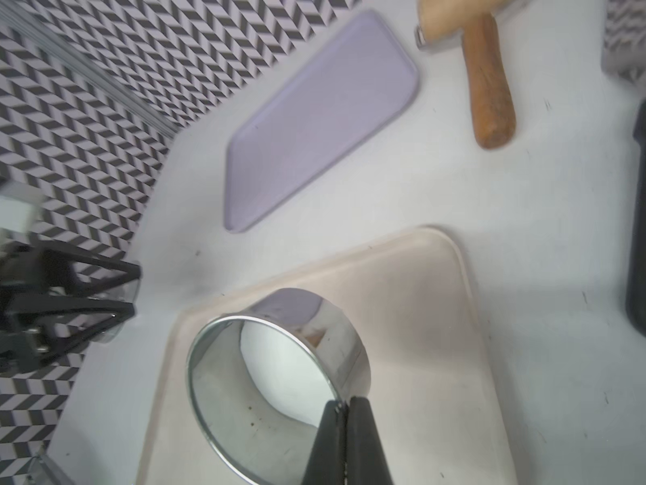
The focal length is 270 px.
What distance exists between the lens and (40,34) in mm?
549

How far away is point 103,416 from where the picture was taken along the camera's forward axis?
387mm

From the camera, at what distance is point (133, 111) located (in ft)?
2.212

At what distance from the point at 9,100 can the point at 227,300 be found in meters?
0.622

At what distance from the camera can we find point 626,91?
0.586 feet

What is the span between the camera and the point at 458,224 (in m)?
0.204

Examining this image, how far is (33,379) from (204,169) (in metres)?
0.485

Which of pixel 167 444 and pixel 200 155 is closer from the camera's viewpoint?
pixel 167 444

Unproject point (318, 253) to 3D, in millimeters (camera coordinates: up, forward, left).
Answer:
(-11, 265, 4)

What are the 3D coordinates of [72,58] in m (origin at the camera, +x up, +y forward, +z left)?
(0.364, 0.583, 0.537)

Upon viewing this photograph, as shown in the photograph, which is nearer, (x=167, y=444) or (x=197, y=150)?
(x=167, y=444)

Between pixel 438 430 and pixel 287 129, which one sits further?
pixel 287 129

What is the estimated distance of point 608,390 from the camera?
133 mm

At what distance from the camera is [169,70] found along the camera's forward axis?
593mm

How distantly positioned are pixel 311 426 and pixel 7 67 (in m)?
0.829

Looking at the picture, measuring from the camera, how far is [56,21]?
0.543 meters

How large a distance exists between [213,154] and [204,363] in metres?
0.462
